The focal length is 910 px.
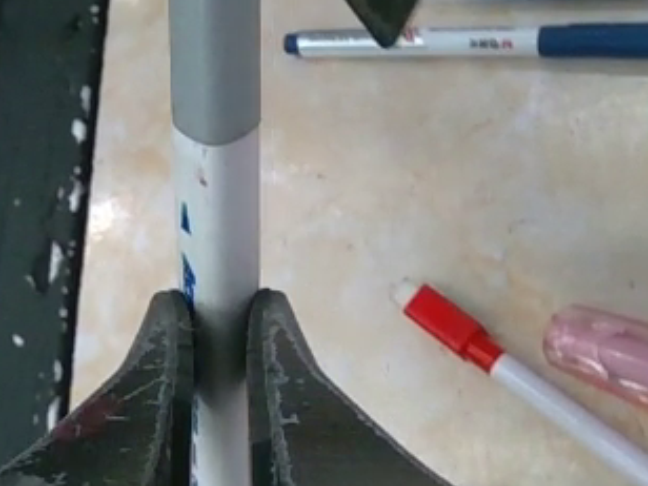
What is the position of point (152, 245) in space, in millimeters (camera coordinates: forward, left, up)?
(362, 69, -1)

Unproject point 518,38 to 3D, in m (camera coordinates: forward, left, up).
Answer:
(0.312, -0.066, 0.070)

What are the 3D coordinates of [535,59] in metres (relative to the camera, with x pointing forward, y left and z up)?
(0.319, -0.073, 0.064)

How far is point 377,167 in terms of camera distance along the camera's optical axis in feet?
1.086

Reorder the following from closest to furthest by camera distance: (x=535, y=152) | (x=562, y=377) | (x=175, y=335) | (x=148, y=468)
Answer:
1. (x=148, y=468)
2. (x=175, y=335)
3. (x=562, y=377)
4. (x=535, y=152)

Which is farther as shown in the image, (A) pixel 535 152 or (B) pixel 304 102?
(B) pixel 304 102

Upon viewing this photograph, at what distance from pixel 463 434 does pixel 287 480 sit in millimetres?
219

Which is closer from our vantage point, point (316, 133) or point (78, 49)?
point (316, 133)

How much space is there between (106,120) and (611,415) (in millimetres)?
239

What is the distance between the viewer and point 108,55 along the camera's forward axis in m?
0.406

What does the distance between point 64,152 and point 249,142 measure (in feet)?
0.954

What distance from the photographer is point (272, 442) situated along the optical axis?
8.9 centimetres

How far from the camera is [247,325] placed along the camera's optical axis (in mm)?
132

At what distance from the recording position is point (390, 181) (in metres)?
0.327

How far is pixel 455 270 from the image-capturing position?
307 mm

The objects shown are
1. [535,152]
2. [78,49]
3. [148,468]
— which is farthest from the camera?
[78,49]

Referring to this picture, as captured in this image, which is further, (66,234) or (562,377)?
(66,234)

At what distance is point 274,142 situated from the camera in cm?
35.4

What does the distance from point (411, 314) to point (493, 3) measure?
12.1cm

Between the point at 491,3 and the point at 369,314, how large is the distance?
4.79 inches

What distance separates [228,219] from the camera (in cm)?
12.9

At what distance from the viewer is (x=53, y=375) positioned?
360 mm

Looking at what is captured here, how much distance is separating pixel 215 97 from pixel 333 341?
20.3 cm
